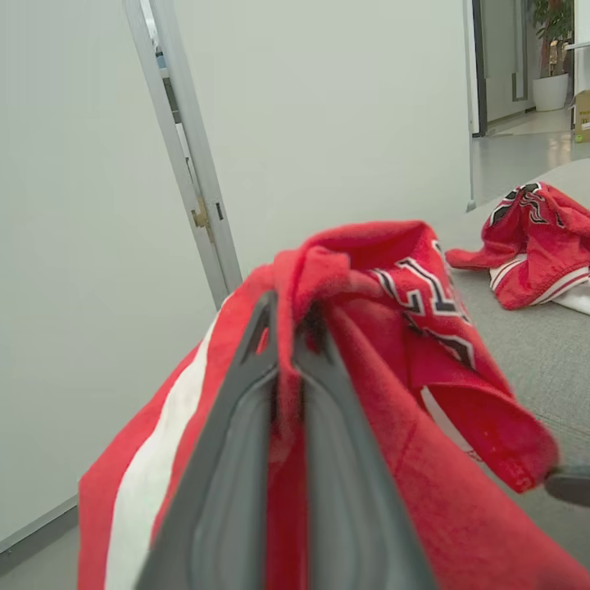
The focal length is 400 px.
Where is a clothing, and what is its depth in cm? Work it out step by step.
Position in the image: (555, 255)
Endpoints: (507, 308), (585, 209)
Apparent size = sqrt((585 - 507)^2 + (308 - 209)^2) = 126 px
Real size: about 14.6 cm
Distance from the camera = focal length * real size / apparent size = 400 * 14.6 / 126 = 46.3 cm
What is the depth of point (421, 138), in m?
1.151
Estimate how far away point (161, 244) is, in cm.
74.9
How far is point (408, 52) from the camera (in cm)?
105.6
